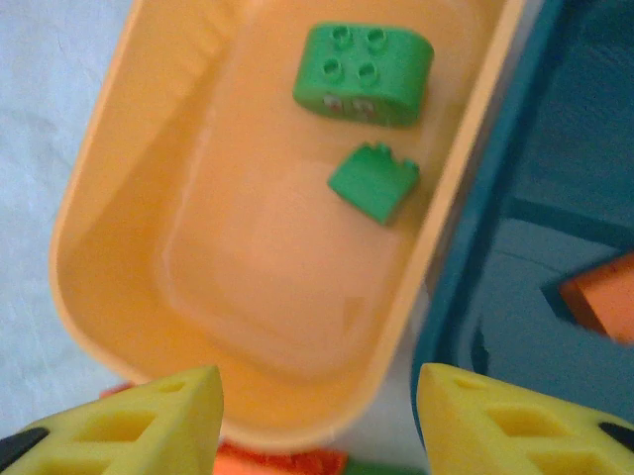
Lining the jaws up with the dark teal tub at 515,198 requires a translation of nine centimetres to the right and one centimetre up.
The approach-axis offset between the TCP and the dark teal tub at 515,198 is ten centimetres.
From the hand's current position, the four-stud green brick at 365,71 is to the right.
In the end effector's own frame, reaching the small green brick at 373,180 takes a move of three centimetres to the right, two centimetres up and ten centimetres forward.
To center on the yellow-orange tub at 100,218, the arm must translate left.
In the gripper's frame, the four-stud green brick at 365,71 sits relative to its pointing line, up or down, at six centimetres up.
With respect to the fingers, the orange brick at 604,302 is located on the right.
